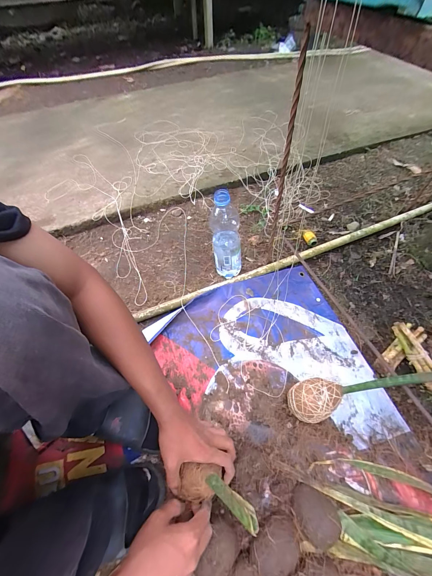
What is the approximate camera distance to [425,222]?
2.362 feet

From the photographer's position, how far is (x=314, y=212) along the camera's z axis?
788mm

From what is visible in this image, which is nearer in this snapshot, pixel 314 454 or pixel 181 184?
pixel 314 454

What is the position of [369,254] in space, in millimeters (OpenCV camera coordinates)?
(430, -94, 689)

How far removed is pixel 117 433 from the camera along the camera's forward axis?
16.36 inches

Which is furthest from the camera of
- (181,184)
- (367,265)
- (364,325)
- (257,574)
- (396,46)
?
(181,184)

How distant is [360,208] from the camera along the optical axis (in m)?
0.790

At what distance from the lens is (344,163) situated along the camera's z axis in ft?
3.088

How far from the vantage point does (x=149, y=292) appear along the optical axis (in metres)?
0.644

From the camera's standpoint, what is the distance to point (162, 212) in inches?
31.75

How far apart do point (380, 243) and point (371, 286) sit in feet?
0.507

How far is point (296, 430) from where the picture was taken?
1.507 feet

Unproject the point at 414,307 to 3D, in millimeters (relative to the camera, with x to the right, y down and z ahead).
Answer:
(480, 48, 594)

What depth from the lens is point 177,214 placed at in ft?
2.636

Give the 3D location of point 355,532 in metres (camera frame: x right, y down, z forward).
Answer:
(0.214, 0.376, 0.377)

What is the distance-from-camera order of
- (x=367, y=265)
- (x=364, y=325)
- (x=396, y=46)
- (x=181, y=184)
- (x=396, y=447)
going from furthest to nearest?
1. (x=181, y=184)
2. (x=367, y=265)
3. (x=364, y=325)
4. (x=396, y=447)
5. (x=396, y=46)

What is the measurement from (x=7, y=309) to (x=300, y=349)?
20.52 inches

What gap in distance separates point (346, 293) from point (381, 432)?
306 mm

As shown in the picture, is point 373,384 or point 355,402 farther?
point 355,402

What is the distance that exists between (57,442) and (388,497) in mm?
600

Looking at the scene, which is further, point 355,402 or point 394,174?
point 394,174

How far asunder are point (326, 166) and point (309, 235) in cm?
41.2

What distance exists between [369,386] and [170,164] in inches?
35.67
